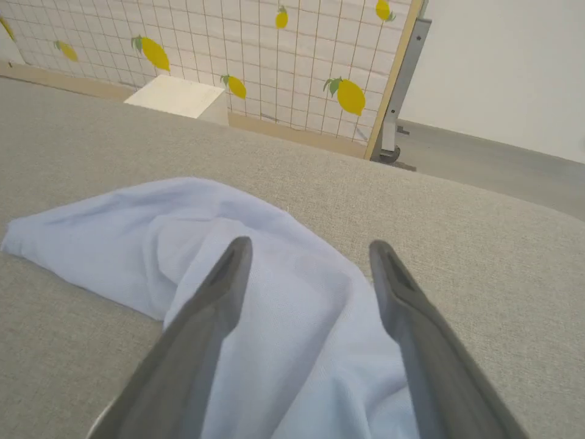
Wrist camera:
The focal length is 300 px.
What's the range from the camera to the spot at <223, 200> (m)? Around 0.275 meters
Tell me how far into the scene the spot at <23, 28> sits, measured from the camera. (in m) Around 0.931 meters
Along the viewing direction, how far away is the spot at <515, 31> (m)? Around 0.735 meters
Measured from the camera, is the spot at <248, 97> farther than the spot at <121, 109>? Yep
What depth would a depth sensor at the camera report for the spot at <171, 89> (m)? Around 0.878 meters
